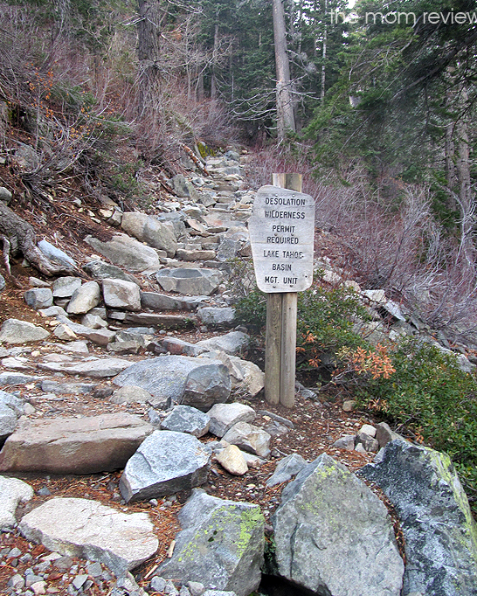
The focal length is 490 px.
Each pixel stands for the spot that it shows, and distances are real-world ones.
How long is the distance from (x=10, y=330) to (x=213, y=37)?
29931 mm

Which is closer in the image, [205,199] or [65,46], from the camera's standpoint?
[65,46]

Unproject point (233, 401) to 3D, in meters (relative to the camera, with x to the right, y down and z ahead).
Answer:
(-0.04, 0.85, 3.97)

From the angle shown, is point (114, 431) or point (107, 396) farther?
point (107, 396)

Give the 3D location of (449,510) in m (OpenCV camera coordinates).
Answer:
(1.20, 1.21, 2.75)

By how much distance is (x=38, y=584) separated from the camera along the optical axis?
6.60 ft

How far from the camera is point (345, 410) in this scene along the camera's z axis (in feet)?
14.1

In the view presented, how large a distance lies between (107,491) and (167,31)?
19326 mm

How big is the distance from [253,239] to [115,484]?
2.06 metres

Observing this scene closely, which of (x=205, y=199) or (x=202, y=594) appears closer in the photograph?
(x=202, y=594)

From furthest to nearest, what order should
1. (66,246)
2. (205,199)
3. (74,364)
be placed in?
(205,199), (66,246), (74,364)

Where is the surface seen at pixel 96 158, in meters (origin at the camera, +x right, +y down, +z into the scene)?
(-2.50, -2.45, 8.56)

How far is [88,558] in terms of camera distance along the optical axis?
215 centimetres

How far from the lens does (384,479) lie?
9.94 ft

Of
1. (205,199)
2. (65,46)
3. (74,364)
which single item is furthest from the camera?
(205,199)

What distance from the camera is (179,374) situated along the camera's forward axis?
400 centimetres

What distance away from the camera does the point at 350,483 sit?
9.09 feet

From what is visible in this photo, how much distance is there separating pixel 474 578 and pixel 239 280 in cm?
391

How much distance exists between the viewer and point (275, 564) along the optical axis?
250 cm

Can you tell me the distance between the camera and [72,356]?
4.62m

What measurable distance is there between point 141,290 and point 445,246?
6.81 m

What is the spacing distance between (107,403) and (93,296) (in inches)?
93.6

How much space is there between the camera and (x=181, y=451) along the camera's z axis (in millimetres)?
2876
